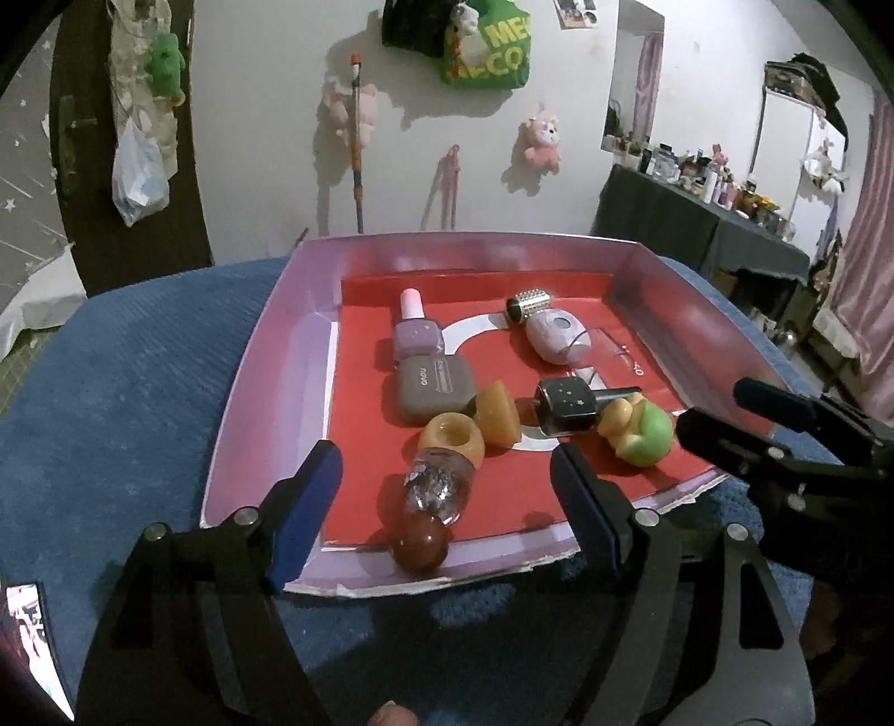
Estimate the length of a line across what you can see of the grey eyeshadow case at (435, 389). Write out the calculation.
True size ≈ 4.6 cm
Edge pixels: (397, 391), (475, 387)
Size in pixels = √((475 − 397)² + (391 − 387)²) = 78 px
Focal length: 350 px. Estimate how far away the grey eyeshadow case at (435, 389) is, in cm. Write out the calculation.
Depth = focal length × true size ÷ size in pixels = 350 × 4.6 ÷ 78 = 20.6 cm
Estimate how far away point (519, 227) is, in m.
1.478
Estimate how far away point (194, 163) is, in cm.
94.8
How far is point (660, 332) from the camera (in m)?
0.279
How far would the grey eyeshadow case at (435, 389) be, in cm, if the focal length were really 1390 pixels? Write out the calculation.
Depth = focal length × true size ÷ size in pixels = 1390 × 4.6 ÷ 78 = 82.0 cm
